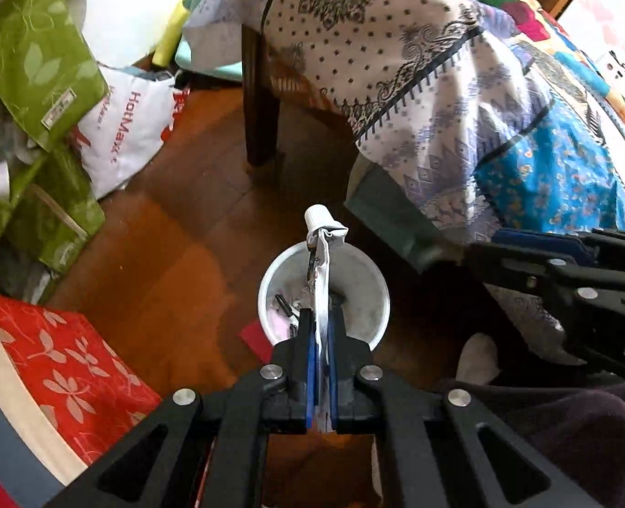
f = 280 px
quick q: the point at [191, 114] farther from cam than the point at [104, 124]?
A: No
B: Yes
B: Yes
For this image, determine the depth of the point at [441, 401].
A: 19.2 cm
B: 10.9 cm
C: 6.2 cm
D: 3.5 cm
C: 6.2 cm
How far back from the lens is the point at [358, 251]?
A: 19.4 cm
B: 13.5 cm
C: 27.7 cm
D: 39.7 cm
D: 39.7 cm
What's the depth to the point at [499, 298]?
A: 54.1 cm
B: 30.2 cm
B: 30.2 cm
closer one? the point at [257, 346] / the point at [363, 220]
A: the point at [363, 220]
B: the point at [257, 346]
B: the point at [257, 346]
Q: distance between the point at [441, 401] and the point at [499, 298]?
A: 31.6 cm
B: 15.6 cm
C: 64.0 cm
D: 129.5 cm
A: 31.6 cm
